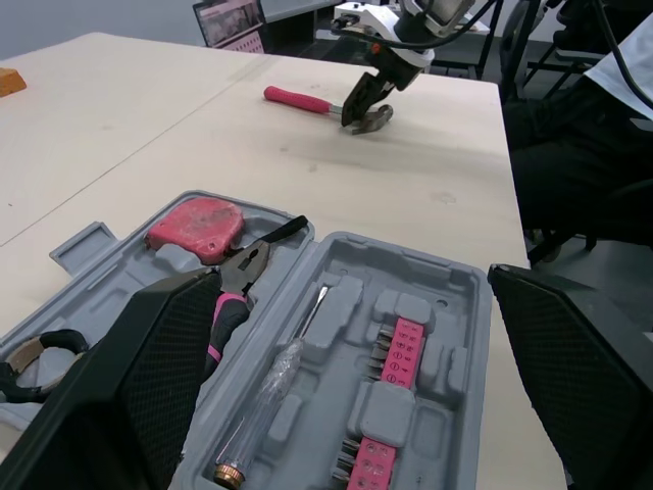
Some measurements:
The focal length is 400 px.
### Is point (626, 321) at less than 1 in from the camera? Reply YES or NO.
NO

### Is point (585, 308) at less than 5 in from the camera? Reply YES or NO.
YES

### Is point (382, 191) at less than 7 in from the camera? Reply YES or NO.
NO

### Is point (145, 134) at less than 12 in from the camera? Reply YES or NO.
NO

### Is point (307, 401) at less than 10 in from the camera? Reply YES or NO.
YES

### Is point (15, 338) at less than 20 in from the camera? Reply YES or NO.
YES

